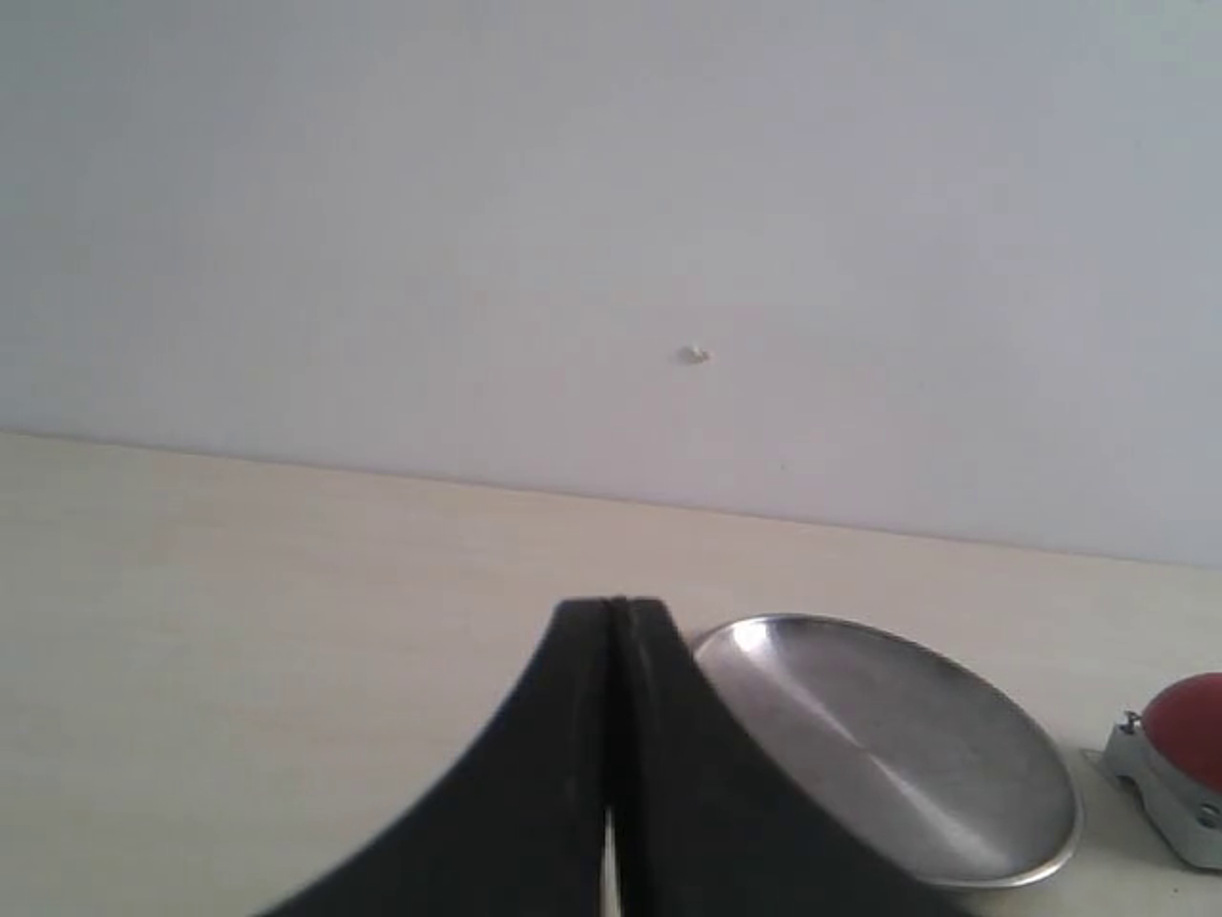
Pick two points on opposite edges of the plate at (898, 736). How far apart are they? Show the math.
Real size ~ 20.0 cm
Opposite edges: (733, 622), (1064, 862)
Apparent size = sqrt((1064 - 733)**2 + (862 - 622)**2) = 409 px
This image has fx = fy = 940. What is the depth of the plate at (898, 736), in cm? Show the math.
Distance = focal length * real size / apparent size = 940 * 20.0 / 409 = 46.0 cm
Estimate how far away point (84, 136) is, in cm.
61.8
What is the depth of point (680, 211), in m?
0.664
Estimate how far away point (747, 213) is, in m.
0.669
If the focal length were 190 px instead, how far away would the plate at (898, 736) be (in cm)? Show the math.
Distance = focal length * real size / apparent size = 190 * 20.0 / 409 = 9.3 cm
